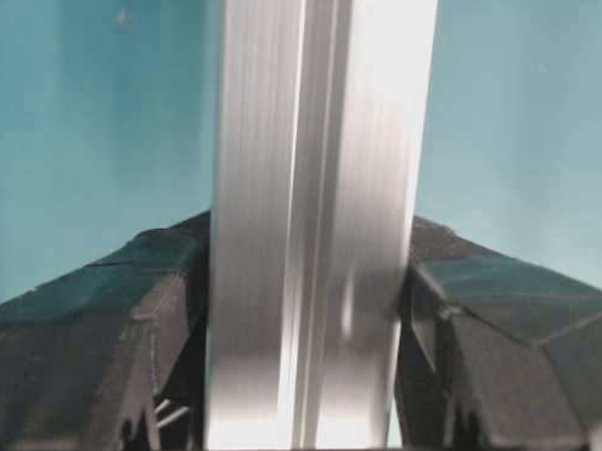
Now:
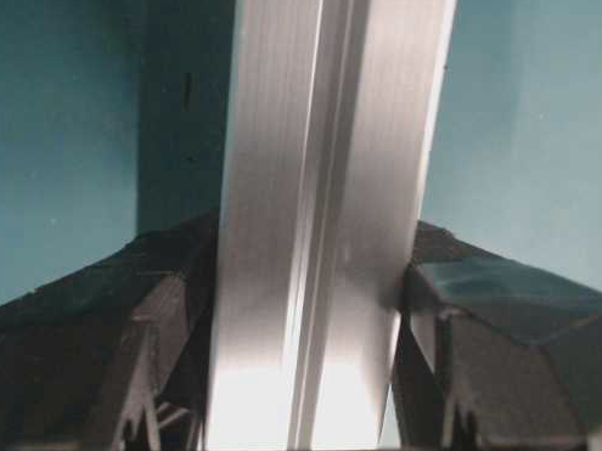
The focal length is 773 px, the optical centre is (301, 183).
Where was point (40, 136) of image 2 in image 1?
[181, 68]
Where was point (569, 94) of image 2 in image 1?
[481, 39]
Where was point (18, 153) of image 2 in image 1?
[168, 78]
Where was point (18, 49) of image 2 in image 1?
[172, 17]
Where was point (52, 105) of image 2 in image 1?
[189, 49]
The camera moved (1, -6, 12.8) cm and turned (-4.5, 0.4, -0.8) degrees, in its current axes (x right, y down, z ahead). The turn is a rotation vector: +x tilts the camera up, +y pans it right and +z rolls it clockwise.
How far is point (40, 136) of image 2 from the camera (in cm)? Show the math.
In image 1: (181, 68)
Lens distortion: small
Without the rotation = (181, 68) rotated by (4.5, -0.4, 0.8) degrees = (176, 3)
Parallax in x = 176 - 40 = 136 px
Pixels from centre = 176 - 301 = -125 px
Depth = (focal length * move right - pixels from centre * move ahead) / parallax = (773 * 1 - (-125) * 12.8) / 136 = (773 - (-1600)) / 136 = 2373 / 136 = 17.4 cm
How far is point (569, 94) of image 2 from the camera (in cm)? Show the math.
In image 1: (481, 39)
Lens distortion: small
Without the rotation = (481, 39) rotated by (4.5, -0.4, 0.8) degrees = (481, -22)
Parallax in y = -22 - 94 = -116 px
Pixels from centre = -22 - 183 = -205 px
Depth = (focal length * move down - pixels from centre * move ahead) / parallax = (773 * (-6) - (-205) * 12.8) / (-116) = (-4638 - (-2624)) / (-116) = -2014 / (-116) = 17.4 cm
